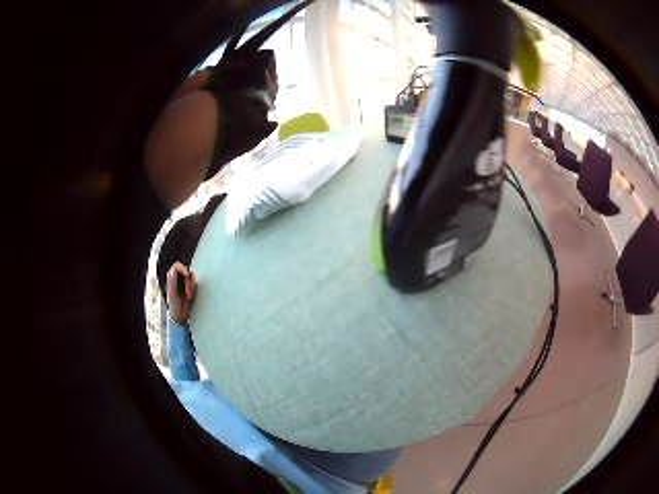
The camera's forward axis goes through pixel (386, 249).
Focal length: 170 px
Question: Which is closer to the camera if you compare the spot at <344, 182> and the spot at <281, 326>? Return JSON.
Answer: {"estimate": "spot at <281, 326>"}

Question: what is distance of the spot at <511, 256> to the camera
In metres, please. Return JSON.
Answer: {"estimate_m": 0.157}

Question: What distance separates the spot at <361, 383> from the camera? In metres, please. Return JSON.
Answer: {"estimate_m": 0.128}

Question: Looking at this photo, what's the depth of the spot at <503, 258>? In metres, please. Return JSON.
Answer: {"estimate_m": 0.157}

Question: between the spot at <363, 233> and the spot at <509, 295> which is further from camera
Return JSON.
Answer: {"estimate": "spot at <363, 233>"}

